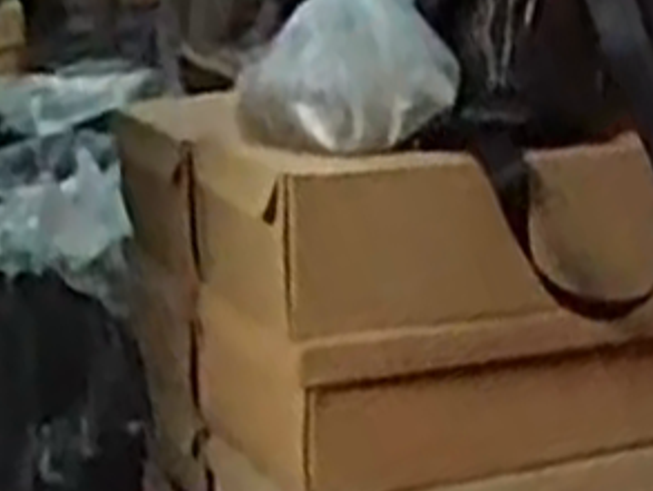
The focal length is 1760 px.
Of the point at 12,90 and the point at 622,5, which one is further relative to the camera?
the point at 12,90

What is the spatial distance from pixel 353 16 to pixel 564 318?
248mm

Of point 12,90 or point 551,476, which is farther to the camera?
point 12,90

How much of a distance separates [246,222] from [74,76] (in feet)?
2.37

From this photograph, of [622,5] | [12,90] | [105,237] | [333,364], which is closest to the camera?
[333,364]

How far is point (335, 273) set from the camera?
1.04 metres

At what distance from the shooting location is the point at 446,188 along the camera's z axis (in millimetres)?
1053

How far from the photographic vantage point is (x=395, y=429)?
1077 millimetres

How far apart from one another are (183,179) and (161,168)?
0.141 ft

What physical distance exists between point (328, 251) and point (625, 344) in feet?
0.73

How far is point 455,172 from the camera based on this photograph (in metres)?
1.06

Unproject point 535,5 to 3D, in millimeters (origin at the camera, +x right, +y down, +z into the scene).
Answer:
(135, -154, 1134)

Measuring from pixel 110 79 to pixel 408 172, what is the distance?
31.12 inches

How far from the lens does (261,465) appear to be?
107.0 cm

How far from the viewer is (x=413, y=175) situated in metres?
1.05

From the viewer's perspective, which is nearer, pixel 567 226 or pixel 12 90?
pixel 567 226

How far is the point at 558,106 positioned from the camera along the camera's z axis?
3.795 ft

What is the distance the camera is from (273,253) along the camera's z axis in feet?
3.41

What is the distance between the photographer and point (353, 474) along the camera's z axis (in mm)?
1071

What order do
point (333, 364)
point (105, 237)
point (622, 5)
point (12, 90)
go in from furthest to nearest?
point (12, 90) → point (105, 237) → point (622, 5) → point (333, 364)

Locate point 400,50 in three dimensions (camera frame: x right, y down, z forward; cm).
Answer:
(5.0, -13.3, 120.5)

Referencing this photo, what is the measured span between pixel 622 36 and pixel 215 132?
28.6 centimetres

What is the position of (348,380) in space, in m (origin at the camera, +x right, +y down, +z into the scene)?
(0.013, 0.081, 1.058)
